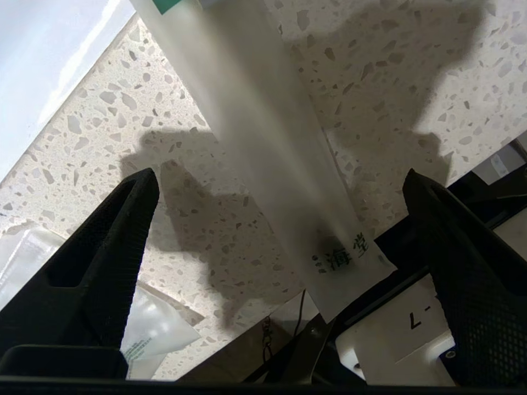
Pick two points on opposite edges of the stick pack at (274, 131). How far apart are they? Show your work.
Actual span ≈ 3.4 cm
Opposite edges: (232, 158), (313, 108)
Span in the image = √((313 − 232)² + (158 − 108)²) = 95 px
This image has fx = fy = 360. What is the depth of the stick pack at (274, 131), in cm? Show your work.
Depth = focal length × actual span / span in the image = 360 × 3.4 / 95 = 12.9 cm
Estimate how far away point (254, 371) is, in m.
0.36
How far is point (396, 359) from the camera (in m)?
0.25
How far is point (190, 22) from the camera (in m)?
0.10
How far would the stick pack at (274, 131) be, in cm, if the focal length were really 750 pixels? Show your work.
Depth = focal length × actual span / span in the image = 750 × 3.4 / 95 = 26.8 cm
